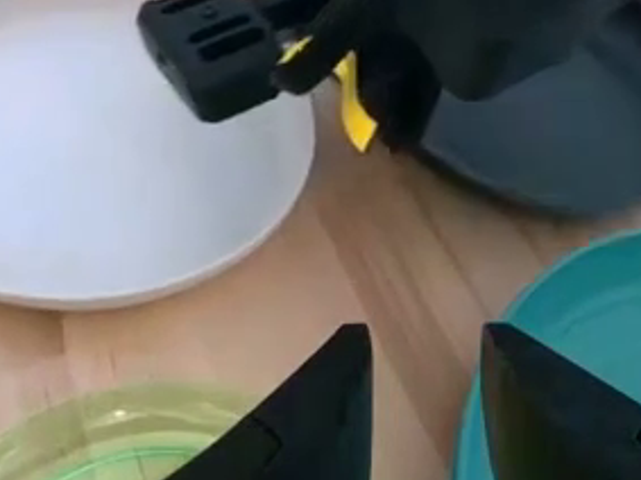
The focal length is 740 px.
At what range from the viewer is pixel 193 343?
0.28m

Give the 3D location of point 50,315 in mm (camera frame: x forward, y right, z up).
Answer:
(274, -97, -27)

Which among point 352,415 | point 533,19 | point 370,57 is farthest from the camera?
point 370,57

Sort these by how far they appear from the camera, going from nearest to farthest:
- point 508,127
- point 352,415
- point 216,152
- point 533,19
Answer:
1. point 352,415
2. point 533,19
3. point 216,152
4. point 508,127

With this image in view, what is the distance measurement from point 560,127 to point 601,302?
0.389 ft

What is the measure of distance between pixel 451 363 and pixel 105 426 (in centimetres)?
13.0

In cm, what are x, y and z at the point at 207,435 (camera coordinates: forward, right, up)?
(25.6, -3.8, -6.7)

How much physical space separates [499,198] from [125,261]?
0.559ft

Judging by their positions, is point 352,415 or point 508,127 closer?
point 352,415

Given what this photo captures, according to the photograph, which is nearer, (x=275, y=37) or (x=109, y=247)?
(x=275, y=37)

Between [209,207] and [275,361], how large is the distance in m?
0.08

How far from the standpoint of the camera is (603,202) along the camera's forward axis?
0.34m

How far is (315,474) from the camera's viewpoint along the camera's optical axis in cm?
6.3

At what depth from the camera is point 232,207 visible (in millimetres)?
318

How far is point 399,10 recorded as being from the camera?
0.24 m

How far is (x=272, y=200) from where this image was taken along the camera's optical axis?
12.33 inches

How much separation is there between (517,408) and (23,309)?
0.23 metres

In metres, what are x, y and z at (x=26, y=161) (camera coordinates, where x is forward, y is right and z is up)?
(0.313, -0.122, 0.033)

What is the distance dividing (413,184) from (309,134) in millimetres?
57

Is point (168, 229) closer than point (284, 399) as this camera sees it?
No

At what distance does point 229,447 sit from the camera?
0.227ft

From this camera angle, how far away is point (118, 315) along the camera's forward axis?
0.913 ft

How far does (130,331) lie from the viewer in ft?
0.90
